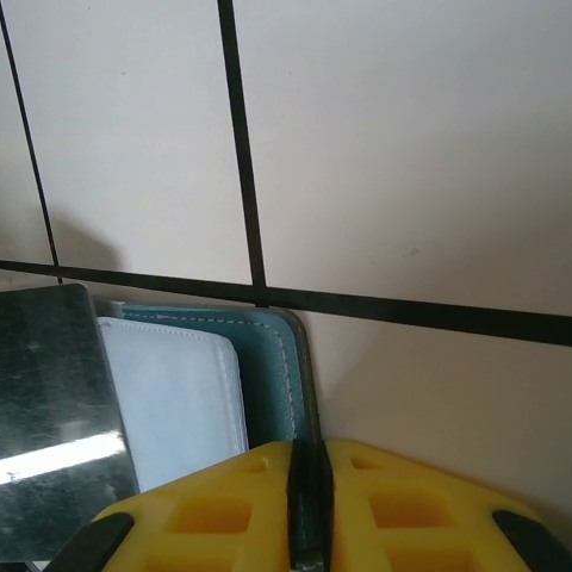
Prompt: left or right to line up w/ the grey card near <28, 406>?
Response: left

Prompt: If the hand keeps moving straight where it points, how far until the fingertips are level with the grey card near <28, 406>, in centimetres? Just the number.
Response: 3.6

